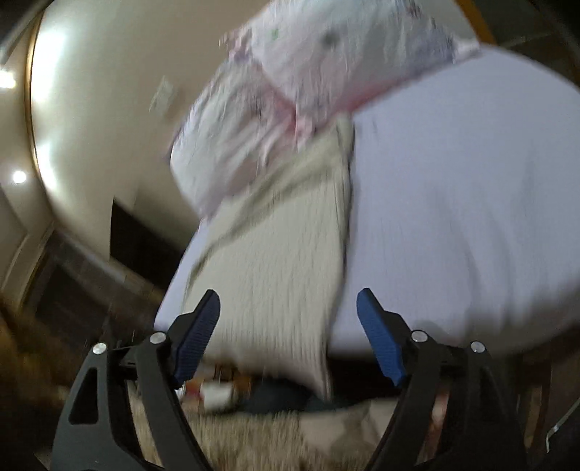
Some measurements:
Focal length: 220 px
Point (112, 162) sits 89.4 centimeters from the camera.
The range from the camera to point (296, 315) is 19.9 centimeters.
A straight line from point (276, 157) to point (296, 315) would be 44.0 centimeters long.
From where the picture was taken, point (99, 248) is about 195.5 centimeters away.
